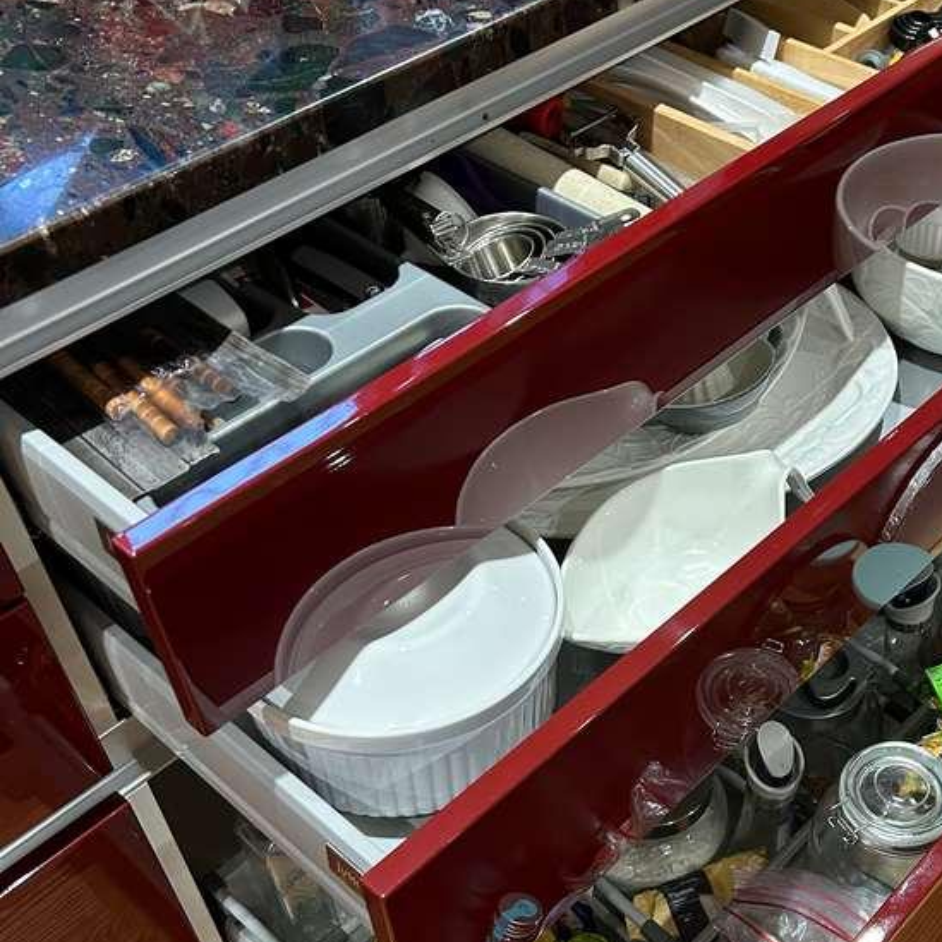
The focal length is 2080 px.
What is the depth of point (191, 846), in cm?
166.6
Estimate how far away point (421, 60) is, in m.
1.38
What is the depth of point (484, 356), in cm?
129.5
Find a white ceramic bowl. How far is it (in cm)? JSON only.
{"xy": [417, 670], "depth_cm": 142.0}
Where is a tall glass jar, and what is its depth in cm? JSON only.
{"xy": [882, 815], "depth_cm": 167.3}
